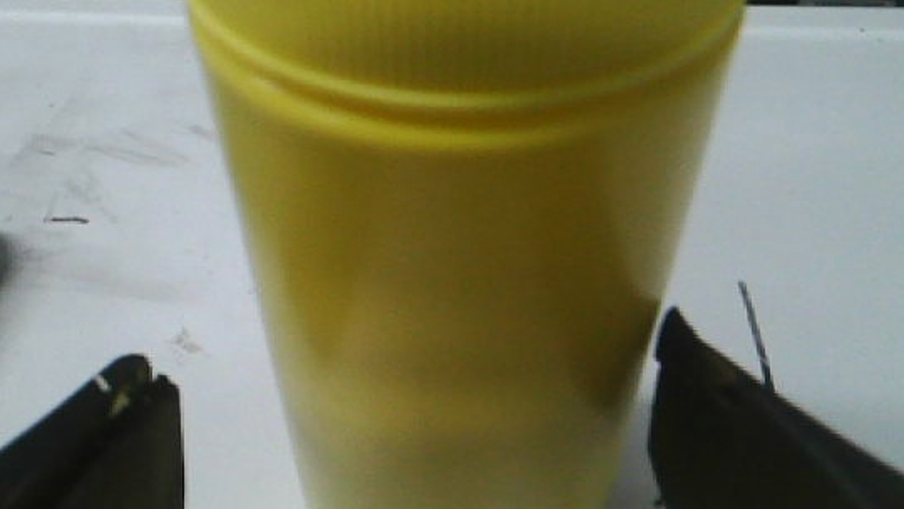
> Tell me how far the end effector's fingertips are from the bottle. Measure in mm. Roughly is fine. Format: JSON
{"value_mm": 62}
